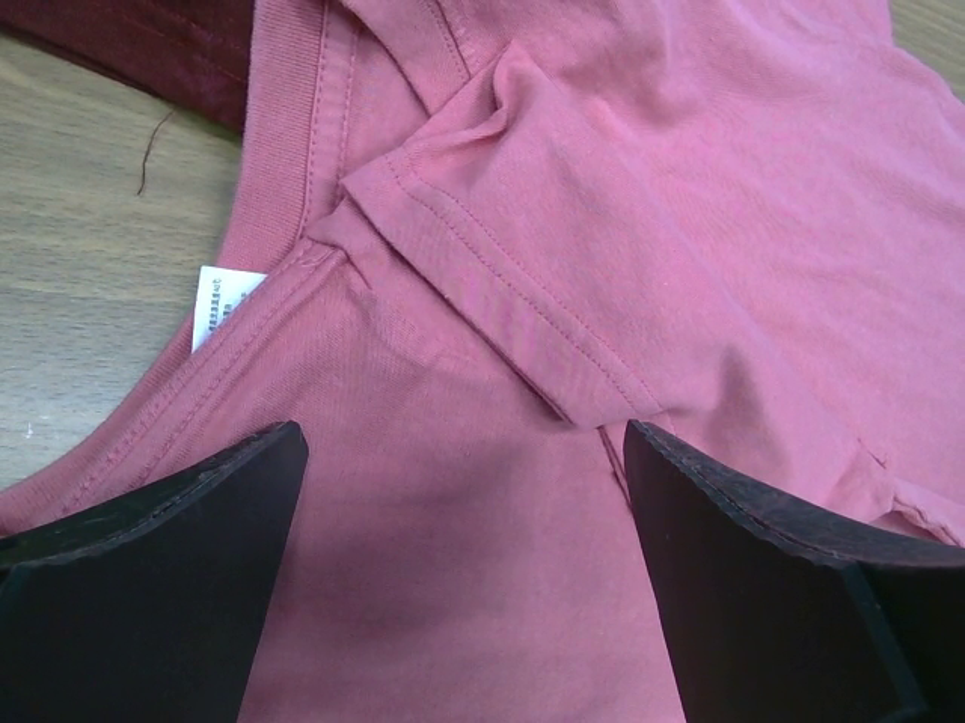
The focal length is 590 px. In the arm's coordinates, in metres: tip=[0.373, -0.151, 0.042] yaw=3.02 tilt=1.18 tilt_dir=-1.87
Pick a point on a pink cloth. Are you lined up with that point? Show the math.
Pink cloth: pixel (540, 222)
Spot straight below the gripper: (439, 443)
Gap right in the picture ≈ 0.020 m
Gap up in the picture ≈ 0.060 m
Picture right, in the arm's axes = (cos(yaw), sin(yaw)) = (cos(3.02), sin(3.02)) = (-0.993, 0.121)
Picture up, in the arm's axes = (-sin(yaw), cos(yaw)) = (-0.121, -0.993)
Move = gap right × picture right + gap up × picture up = 0.020 × (-0.993, 0.121) + 0.060 × (-0.121, -0.993) = (-0.027, -0.057) m
Target = tip + move = (0.373, -0.151) + (-0.027, -0.057) = (0.346, -0.208) m
Length of the move = √((-0.027)² + (-0.057)²) = 0.063 m
Lined up (within 0.02 m)? 0.063 ≥ 0.02, so no
